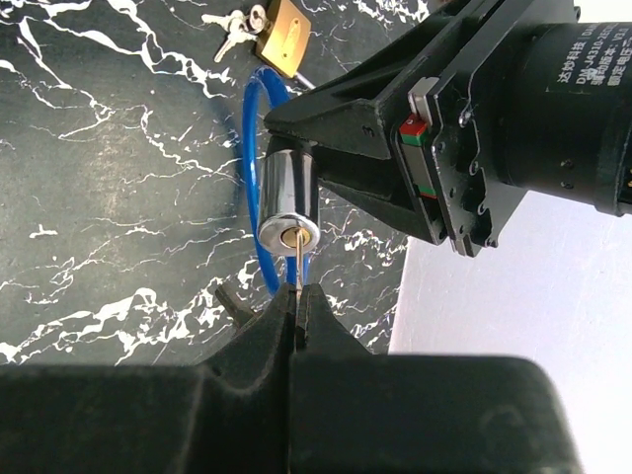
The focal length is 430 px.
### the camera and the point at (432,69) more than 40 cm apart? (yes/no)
No

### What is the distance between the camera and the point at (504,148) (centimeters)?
14.4 cm

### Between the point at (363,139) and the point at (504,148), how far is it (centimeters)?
4.8 cm

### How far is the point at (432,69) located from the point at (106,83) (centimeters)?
23.8 cm

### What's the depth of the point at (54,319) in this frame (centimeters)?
30.1 cm

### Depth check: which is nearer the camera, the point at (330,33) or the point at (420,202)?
The point at (420,202)

